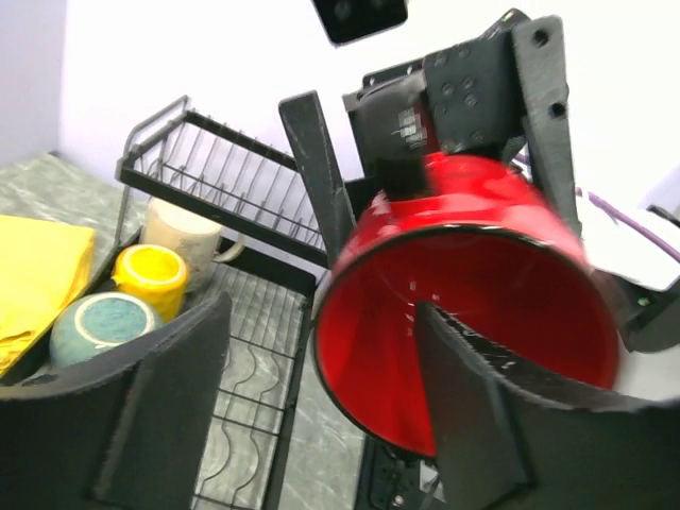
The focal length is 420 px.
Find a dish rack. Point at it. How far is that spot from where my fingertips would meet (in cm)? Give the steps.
Where the fingertips would meet: at (321, 307), depth ≈ 14.9 cm
Dish rack: at (194, 164), depth ≈ 74.7 cm
Forward = object depth − fingertip depth = 74.7 − 14.9 = 59.8 cm
Right of the fingertips ≈ -25.3 cm
Down from the fingertips ≈ -18.6 cm
Total distance = √(forward² + right² + down²) = √(59.8² + (-25.3)² + (-18.6)²) = 67.5 cm
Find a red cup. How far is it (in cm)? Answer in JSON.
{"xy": [480, 249], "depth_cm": 15.8}
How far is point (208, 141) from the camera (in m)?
0.722
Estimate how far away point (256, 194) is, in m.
0.755
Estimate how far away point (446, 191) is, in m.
0.122
